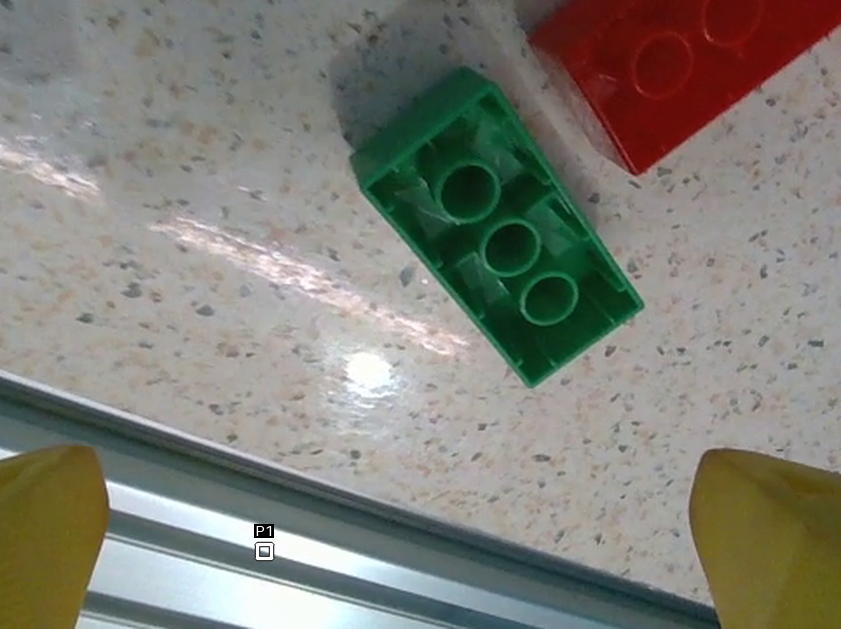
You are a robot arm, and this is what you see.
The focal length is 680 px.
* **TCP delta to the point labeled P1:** 0.036 m to the left; 0.090 m down; 0.058 m forward
